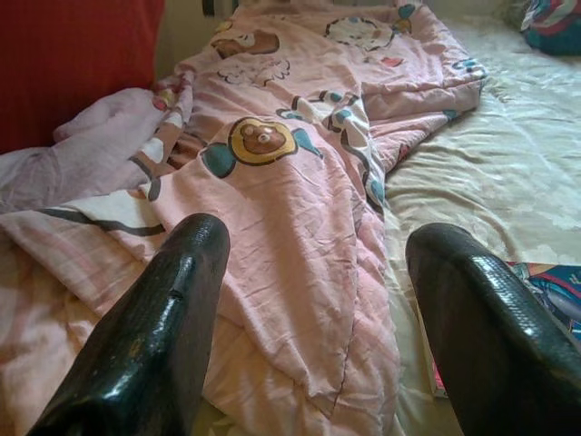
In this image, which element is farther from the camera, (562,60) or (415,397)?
(562,60)

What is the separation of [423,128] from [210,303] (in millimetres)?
534

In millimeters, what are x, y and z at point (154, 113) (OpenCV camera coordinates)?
(-183, -140, 483)

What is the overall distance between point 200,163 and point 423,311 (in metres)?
0.30

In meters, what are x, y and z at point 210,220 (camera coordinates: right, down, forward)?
(-0.022, 0.001, 0.099)

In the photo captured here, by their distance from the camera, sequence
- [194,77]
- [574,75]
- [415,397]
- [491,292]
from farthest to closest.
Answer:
[574,75]
[194,77]
[415,397]
[491,292]

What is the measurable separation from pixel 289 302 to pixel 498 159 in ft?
1.38

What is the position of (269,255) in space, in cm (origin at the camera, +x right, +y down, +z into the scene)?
(-1.9, 3.0, 29.7)

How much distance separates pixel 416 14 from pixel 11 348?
3.535ft

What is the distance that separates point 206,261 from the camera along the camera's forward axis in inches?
3.21

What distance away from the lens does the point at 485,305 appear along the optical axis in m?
0.06

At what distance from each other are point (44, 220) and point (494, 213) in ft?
1.49

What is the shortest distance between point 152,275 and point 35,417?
217 mm

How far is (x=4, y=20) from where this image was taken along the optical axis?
31.7cm

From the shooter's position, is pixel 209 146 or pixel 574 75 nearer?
pixel 209 146

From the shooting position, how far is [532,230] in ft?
1.34

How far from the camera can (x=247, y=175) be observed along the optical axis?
0.34 metres

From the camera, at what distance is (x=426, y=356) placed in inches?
11.12

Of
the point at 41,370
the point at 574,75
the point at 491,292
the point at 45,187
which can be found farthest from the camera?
the point at 574,75

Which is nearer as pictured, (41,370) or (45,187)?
(41,370)

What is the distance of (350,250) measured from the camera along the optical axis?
31.4 centimetres

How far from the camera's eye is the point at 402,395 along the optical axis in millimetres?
265

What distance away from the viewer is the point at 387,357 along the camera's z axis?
0.26 meters
